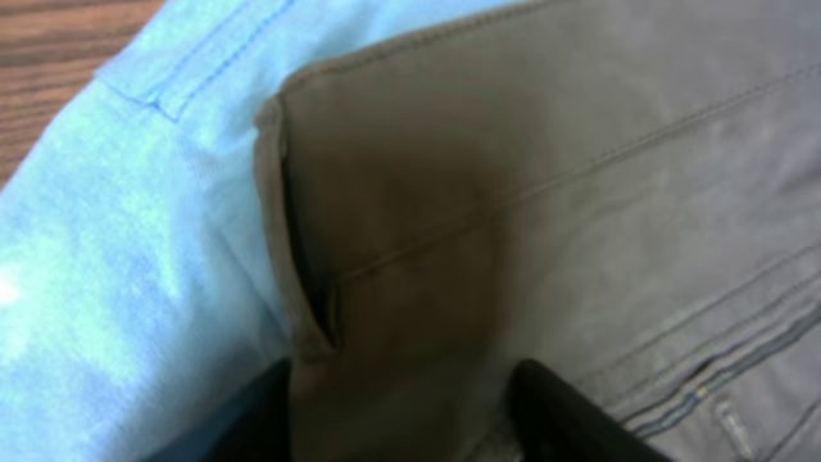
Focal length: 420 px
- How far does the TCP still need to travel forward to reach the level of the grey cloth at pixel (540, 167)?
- 0.028 meters
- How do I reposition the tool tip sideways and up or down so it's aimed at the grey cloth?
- Right: 0.033 meters and up: 0.042 meters
